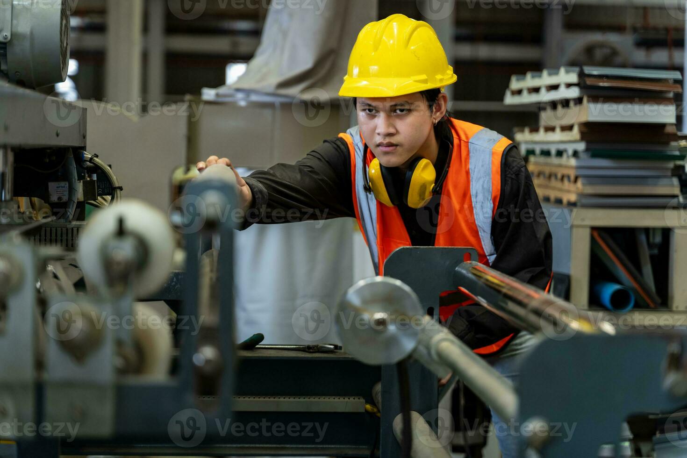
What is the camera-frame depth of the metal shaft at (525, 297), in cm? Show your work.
Edge pixels: (456, 267), (613, 335)
True size parallel to the image plane ≈ 26.2 cm
Apparent size = √((613 - 456)² + (335 - 267)²) = 171 px
Focal length ≈ 1770 px
Distance from the camera = focal length · true size / apparent size = 1770 · 26.2 / 171 = 271.2 cm
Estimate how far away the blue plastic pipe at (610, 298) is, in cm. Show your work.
Edge pixels: (592, 288), (634, 303)
True size parallel to the image plane ≈ 10.0 cm
Apparent size = √((634 - 592)² + (303 - 288)²) = 45 px
Distance from the camera = focal length · true size / apparent size = 1770 · 10.0 / 45 = 393.3 cm
